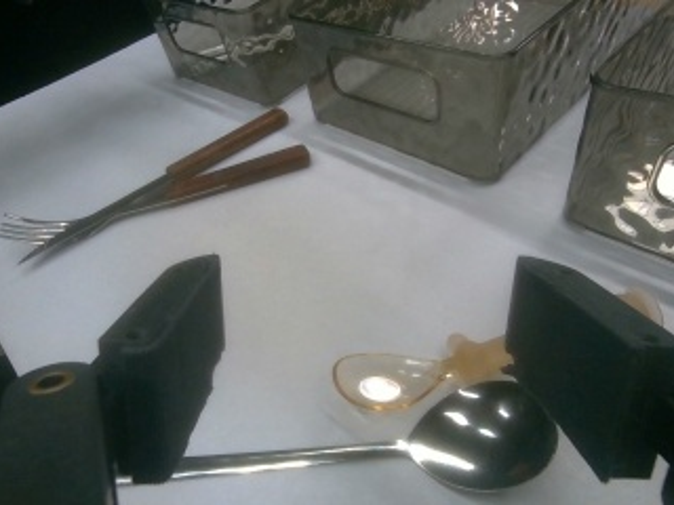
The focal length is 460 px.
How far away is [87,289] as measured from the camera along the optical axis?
260 mm

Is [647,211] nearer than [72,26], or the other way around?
[647,211]

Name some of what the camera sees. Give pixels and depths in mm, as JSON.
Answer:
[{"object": "small amber spoon", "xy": [384, 381], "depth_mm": 193}, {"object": "steel spoon", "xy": [479, 447], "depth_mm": 151}]

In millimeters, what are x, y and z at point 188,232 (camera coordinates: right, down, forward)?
(-92, -12, 279)

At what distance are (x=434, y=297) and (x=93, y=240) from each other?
0.217 meters

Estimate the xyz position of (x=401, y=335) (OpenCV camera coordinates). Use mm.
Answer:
(29, 38, 208)

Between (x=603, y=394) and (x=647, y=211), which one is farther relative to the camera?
(x=647, y=211)

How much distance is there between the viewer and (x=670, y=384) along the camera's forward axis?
0.227 ft

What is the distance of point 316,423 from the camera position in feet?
0.611

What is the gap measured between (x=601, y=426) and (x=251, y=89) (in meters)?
0.351

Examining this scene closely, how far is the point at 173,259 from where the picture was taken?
0.265 meters

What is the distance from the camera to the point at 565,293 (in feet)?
0.276

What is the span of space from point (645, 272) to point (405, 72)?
154 millimetres

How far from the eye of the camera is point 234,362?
211 mm

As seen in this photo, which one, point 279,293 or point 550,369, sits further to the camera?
point 279,293

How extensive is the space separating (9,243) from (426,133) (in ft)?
0.937

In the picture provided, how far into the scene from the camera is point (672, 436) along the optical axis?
0.224 feet

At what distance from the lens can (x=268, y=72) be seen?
0.348 m
